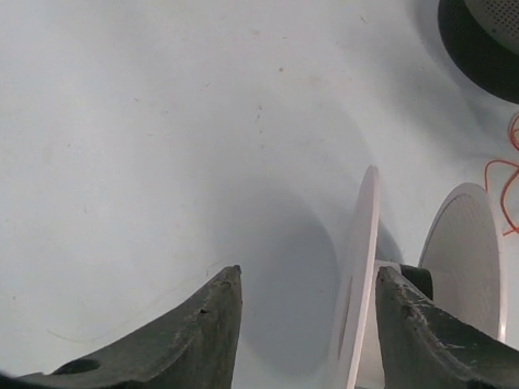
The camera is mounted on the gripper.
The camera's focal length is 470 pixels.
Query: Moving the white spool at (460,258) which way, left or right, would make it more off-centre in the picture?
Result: right
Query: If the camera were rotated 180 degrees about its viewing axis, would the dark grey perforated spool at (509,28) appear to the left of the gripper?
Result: yes
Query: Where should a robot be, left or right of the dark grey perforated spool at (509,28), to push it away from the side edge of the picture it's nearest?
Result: right
